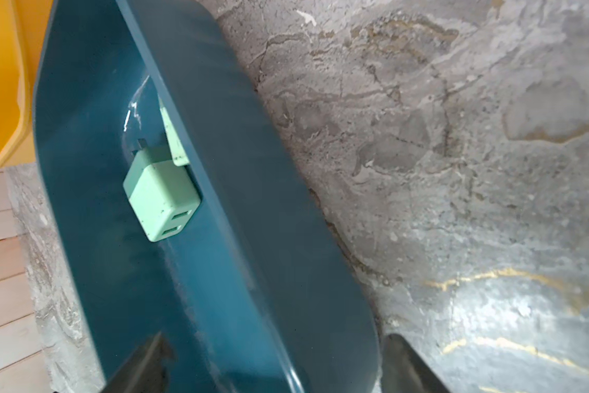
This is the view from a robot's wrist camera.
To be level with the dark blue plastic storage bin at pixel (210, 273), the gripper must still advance 11.6 centimetres.
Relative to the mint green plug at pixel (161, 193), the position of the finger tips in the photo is lower.
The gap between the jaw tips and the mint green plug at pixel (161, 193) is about 14.7 centimetres.
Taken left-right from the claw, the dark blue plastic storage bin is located 4.7 centimetres to the left.
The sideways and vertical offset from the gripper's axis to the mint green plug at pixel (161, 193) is 7.4 centimetres to the left and 2.9 centimetres down.
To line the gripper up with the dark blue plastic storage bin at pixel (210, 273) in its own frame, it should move 4.7 centimetres to the left and 8.2 centimetres down.
